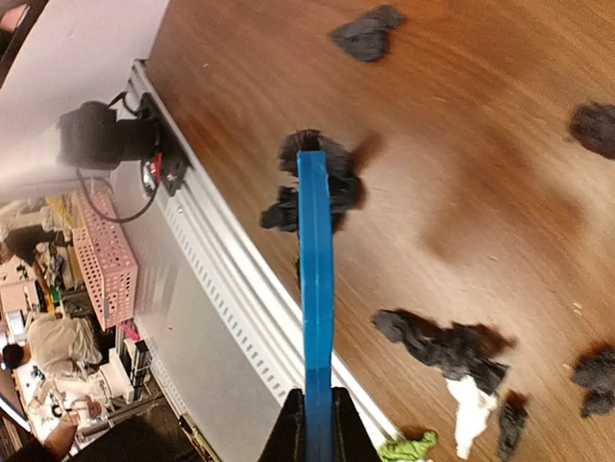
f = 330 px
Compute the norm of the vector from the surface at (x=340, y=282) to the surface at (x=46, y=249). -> 315.1 centimetres
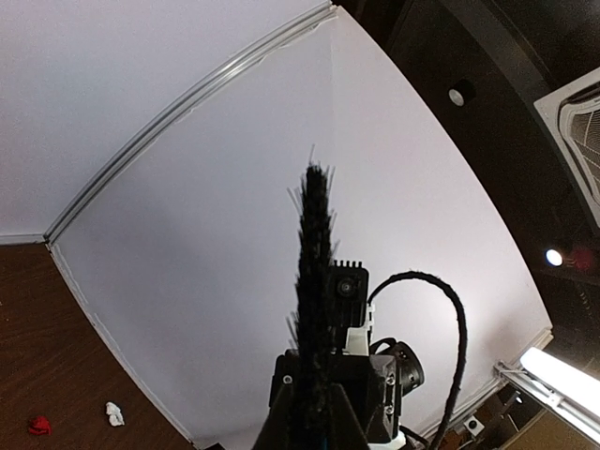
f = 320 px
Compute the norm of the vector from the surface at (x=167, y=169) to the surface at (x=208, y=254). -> 22.3 centimetres
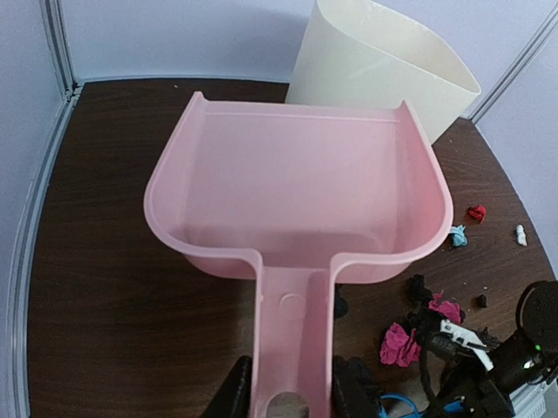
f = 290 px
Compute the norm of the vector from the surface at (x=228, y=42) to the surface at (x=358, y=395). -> 62.2 centimetres
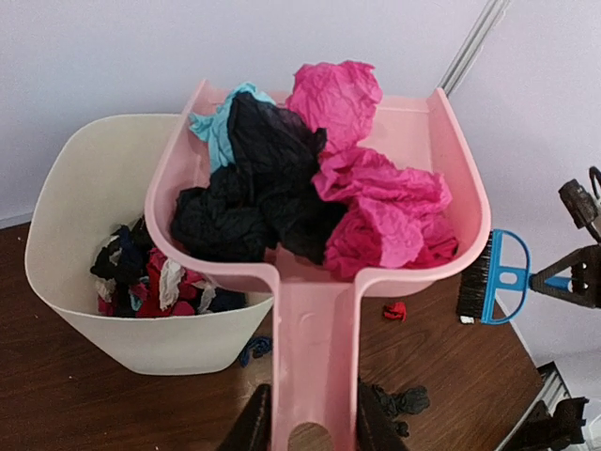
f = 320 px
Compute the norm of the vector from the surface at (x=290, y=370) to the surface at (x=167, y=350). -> 20.7 centimetres
